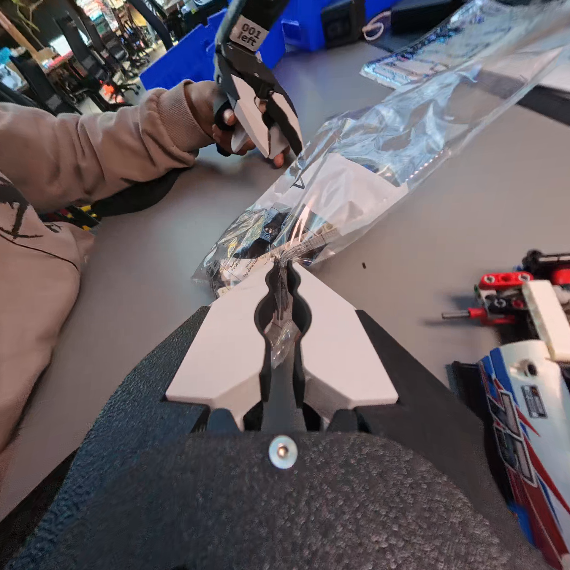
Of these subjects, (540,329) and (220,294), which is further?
(220,294)

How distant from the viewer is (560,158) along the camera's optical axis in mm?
198

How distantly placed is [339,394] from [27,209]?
0.466 metres

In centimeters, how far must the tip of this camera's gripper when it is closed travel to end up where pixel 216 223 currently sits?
19.8

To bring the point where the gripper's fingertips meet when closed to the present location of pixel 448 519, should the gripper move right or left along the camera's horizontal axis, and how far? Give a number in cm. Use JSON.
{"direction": "right", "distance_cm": 2.8}

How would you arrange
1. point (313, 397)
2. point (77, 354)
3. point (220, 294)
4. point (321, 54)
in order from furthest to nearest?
point (321, 54) > point (77, 354) > point (220, 294) > point (313, 397)

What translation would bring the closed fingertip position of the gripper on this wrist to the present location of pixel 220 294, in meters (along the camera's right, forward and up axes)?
(-0.047, 0.022, -0.021)

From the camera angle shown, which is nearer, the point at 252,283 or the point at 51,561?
the point at 51,561

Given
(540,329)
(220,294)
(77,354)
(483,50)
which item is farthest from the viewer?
(483,50)

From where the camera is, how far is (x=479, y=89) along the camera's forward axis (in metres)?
0.273

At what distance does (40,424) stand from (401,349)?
34.0 cm

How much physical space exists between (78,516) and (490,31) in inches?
22.25

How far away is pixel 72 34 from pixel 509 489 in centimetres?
525.9

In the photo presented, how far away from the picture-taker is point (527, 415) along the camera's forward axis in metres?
0.100

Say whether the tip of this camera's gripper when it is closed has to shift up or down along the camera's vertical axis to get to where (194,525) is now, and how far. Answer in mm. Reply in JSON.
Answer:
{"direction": "down", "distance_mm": 55}

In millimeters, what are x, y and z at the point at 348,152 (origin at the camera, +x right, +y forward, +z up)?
(53, 199, 110)

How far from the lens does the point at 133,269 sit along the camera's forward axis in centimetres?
32.4

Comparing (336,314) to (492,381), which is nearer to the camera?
(336,314)

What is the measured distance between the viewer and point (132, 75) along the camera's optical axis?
15.890ft

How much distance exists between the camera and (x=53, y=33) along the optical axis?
4640 mm

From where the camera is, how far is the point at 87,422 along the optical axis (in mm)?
219

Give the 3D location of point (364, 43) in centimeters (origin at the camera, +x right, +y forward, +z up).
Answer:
(15.0, 45.3, 45.7)

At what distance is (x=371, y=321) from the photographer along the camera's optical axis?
0.089m

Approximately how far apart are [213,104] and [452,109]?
0.938 ft

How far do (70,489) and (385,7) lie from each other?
825 millimetres

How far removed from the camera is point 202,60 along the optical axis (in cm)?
60.4

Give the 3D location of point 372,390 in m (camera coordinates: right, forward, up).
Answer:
(0.024, 0.066, -0.029)
